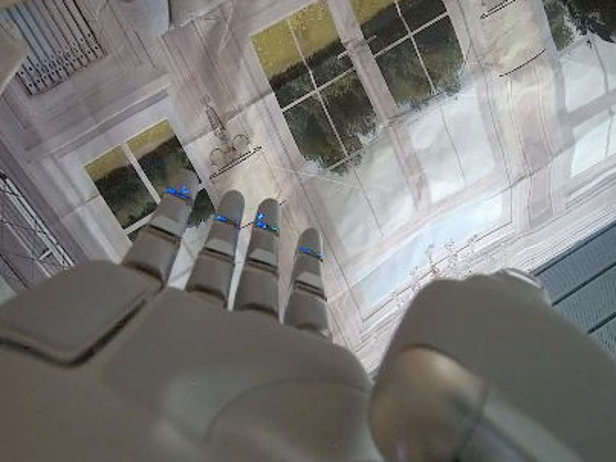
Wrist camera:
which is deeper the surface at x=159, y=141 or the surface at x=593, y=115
the surface at x=593, y=115

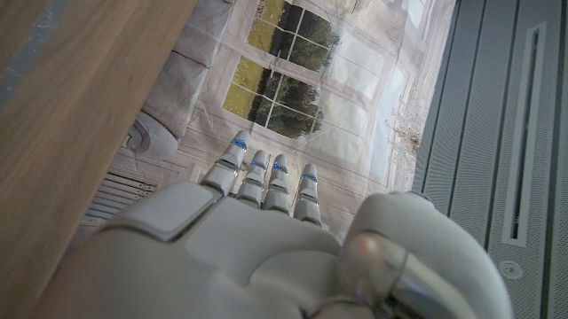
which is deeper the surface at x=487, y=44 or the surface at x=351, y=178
the surface at x=487, y=44

